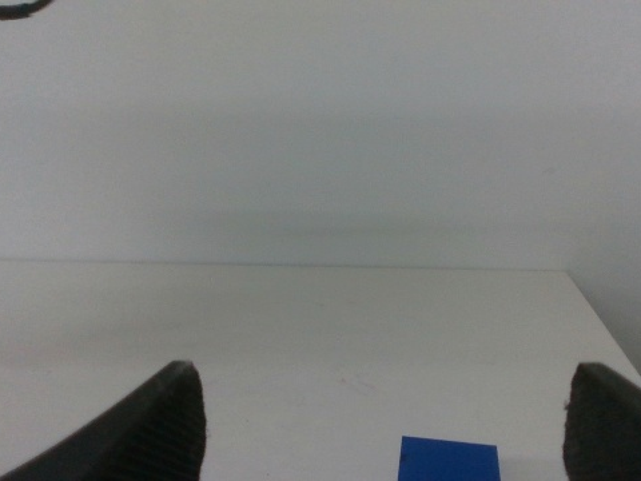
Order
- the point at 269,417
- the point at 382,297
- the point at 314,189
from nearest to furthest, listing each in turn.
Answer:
the point at 269,417 < the point at 382,297 < the point at 314,189

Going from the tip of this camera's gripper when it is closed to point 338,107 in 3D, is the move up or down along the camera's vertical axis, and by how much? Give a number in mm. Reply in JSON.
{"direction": "up", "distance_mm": 167}

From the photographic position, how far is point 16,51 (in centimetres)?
61.9

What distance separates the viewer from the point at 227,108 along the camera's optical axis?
2.032ft

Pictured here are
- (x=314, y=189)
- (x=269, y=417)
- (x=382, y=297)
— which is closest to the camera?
(x=269, y=417)

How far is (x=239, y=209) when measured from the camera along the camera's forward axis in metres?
0.656

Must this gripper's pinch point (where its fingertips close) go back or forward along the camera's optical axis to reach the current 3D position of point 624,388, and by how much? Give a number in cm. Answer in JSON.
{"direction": "back", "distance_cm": 1.8}

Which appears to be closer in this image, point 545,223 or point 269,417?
point 269,417

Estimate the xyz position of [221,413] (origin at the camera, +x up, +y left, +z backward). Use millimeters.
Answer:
(-121, 69, -425)

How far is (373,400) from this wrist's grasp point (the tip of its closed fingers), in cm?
32.9

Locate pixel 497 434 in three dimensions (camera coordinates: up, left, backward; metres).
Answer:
(-0.128, -0.117, -0.395)

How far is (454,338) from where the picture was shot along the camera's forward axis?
514mm

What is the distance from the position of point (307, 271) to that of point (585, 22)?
368 mm

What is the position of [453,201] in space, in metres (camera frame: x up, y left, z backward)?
(0.042, -0.140, -0.631)

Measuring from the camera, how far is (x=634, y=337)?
2.184ft

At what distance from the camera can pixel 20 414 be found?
43.1 centimetres

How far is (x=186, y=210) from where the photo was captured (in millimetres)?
662

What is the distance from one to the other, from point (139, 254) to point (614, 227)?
51.7 centimetres

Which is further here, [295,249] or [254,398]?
[295,249]

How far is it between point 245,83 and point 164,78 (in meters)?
0.080

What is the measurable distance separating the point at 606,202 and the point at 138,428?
622 millimetres

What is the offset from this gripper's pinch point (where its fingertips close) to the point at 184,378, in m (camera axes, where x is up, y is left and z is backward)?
(0.008, 0.036, 0.011)

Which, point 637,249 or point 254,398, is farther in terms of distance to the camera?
point 637,249

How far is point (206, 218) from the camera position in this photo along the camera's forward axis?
2.176 feet

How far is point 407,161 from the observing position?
620 millimetres

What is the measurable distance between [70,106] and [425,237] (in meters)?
0.393

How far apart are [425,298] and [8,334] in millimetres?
378
